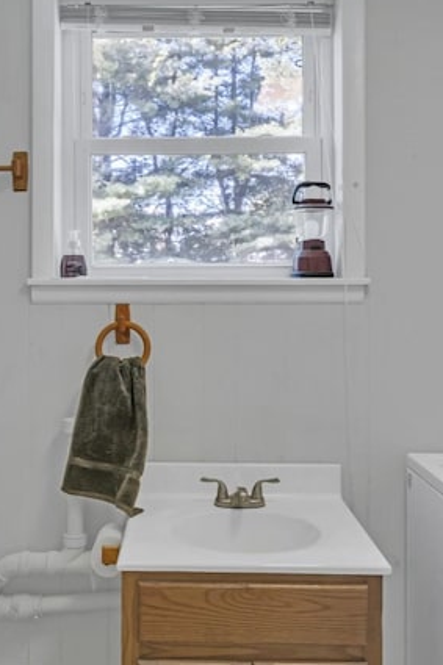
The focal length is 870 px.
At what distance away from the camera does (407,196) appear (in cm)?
255

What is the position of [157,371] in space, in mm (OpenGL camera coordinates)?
(-190, -112, -2548)

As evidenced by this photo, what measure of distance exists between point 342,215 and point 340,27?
0.55 meters

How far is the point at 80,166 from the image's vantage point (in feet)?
8.67

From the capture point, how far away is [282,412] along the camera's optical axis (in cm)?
257

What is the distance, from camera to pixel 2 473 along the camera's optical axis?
2.54 metres

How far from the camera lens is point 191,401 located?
8.39 feet

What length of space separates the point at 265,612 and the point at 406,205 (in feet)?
3.99

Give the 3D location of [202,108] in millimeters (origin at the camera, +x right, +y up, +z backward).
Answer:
(-59, 692, -2650)

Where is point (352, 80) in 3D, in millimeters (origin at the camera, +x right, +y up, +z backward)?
(379, 731, -2504)

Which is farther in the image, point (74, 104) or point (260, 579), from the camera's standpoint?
point (74, 104)

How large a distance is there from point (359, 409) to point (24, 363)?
987 millimetres

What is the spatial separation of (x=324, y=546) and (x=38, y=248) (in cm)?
114

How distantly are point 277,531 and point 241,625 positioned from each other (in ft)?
1.35

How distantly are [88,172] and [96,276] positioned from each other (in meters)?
0.33

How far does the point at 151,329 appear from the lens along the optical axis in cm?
254

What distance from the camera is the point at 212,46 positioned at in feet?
8.68

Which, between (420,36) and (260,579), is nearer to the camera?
(260,579)

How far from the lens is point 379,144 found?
2534mm

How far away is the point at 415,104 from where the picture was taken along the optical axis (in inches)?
99.7
